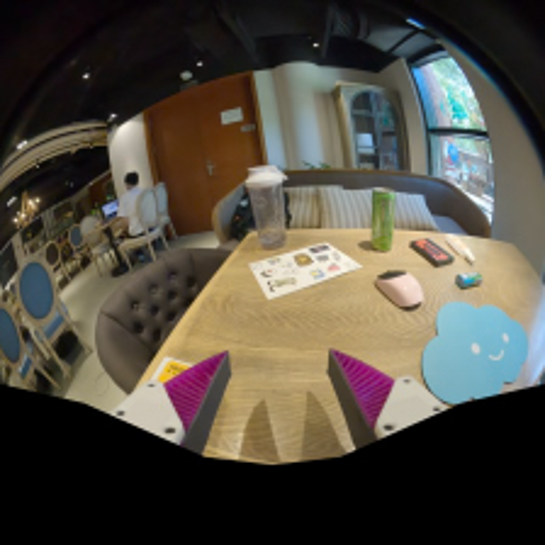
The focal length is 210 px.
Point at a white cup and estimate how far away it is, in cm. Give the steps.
Location: (266, 205)
Endpoints: (251, 206), (283, 206)
Span in pixels = 283 - 251 = 32 px
Actual span: about 7.9 cm
Distance from the camera = focal length * actual span / span in pixels = 210 * 7.9 / 32 = 51.8 cm
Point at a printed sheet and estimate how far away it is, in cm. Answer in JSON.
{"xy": [305, 268], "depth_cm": 46.0}
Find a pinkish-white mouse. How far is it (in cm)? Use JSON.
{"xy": [402, 290], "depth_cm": 31.3}
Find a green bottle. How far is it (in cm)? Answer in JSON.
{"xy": [383, 217], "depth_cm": 43.8}
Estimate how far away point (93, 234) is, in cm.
261.3
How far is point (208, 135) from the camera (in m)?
2.584
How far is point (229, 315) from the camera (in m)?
0.364
